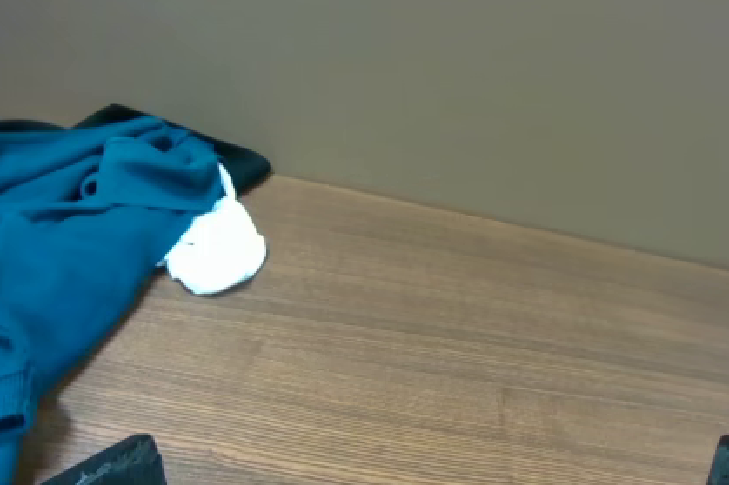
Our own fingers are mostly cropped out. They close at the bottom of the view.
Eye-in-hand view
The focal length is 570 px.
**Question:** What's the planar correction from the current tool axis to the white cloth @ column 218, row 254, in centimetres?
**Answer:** Go 16.8 centimetres to the left and 10.9 centimetres down.

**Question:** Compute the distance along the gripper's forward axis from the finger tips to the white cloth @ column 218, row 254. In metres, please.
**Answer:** I'd say 0.313 metres.

